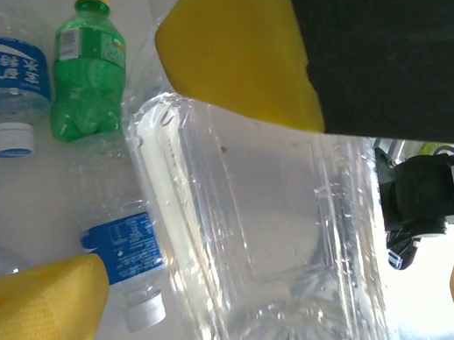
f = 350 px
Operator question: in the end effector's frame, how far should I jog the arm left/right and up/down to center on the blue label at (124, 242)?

left by 0.117 m and down by 0.112 m

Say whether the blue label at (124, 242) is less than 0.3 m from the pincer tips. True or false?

true

